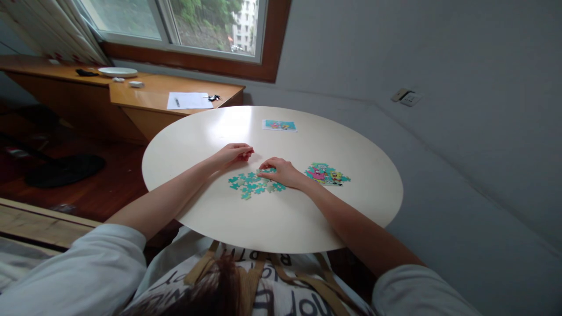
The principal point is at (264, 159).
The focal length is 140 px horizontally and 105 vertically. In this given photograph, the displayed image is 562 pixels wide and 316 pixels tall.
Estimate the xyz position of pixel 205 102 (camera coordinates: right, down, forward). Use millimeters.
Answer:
(-322, -413, 766)

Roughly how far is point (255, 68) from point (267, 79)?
13.0 centimetres

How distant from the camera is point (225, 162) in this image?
12.43 inches

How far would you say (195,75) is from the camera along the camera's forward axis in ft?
3.595

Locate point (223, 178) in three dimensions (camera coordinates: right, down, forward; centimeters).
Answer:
(-9.8, 6.0, 34.0)

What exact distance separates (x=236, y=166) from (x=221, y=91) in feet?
2.856

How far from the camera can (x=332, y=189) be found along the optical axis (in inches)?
13.76

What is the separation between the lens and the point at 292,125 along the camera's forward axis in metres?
0.605

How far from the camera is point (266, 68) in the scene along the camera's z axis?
1061 millimetres

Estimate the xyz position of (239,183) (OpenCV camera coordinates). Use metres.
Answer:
(-0.058, 0.076, 0.333)

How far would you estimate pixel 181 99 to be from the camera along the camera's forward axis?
0.753 m

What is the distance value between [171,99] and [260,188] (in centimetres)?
81.4

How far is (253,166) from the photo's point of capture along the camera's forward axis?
38.2 cm

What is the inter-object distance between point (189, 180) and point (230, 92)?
93.2 centimetres

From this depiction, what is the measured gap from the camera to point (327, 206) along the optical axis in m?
0.263

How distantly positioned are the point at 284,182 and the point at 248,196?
8.7cm

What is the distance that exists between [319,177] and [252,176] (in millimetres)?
179

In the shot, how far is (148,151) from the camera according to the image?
392mm
